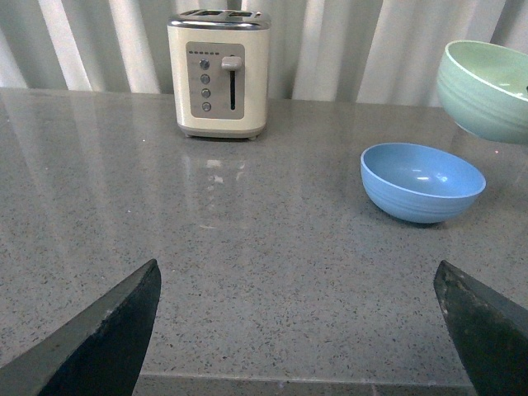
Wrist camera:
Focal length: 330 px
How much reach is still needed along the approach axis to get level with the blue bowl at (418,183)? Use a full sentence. To be level with the blue bowl at (418,183), the gripper must still advance 30.6 centimeters.
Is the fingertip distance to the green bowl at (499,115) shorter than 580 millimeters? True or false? true
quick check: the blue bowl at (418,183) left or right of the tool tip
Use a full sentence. Relative to the end effector, the blue bowl at (418,183) falls on the right.
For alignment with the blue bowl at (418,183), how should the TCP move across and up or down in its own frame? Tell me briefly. The gripper should go 19.4 centimeters right and 12.3 centimeters down.
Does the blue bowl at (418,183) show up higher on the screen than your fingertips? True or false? True.
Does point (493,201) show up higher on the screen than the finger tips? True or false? True.
